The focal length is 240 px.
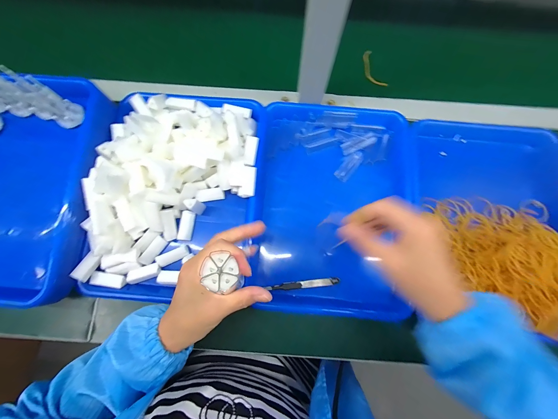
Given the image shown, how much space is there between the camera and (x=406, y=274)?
0.232m

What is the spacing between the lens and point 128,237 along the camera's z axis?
356 mm

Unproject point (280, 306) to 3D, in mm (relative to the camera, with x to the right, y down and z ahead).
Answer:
(2, 143, 352)

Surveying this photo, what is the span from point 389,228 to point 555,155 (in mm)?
385

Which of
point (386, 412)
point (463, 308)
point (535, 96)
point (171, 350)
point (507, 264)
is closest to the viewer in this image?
point (463, 308)

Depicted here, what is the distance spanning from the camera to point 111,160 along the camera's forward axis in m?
0.346

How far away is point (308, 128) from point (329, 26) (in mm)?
150

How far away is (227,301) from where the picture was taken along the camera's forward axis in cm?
25.0

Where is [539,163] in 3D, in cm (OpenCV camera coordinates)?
(43.1, -7.7, 39.8)

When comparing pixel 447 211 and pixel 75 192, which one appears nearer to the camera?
pixel 75 192

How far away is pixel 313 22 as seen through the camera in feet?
0.936

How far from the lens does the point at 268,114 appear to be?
1.322 feet

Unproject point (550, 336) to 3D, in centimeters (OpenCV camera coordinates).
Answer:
(37.7, 17.6, 33.4)

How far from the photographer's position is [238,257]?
0.847 ft

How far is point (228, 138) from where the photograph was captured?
0.371 metres

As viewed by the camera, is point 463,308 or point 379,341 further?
point 379,341

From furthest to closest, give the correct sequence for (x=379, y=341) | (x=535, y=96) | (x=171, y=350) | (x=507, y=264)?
(x=535, y=96)
(x=379, y=341)
(x=507, y=264)
(x=171, y=350)

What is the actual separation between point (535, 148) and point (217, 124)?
525mm

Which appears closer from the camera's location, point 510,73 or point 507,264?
point 507,264

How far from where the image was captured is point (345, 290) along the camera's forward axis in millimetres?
364

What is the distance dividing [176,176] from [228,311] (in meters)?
0.208

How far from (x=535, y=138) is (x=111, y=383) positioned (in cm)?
69.2

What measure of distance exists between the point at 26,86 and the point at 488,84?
4.255 ft
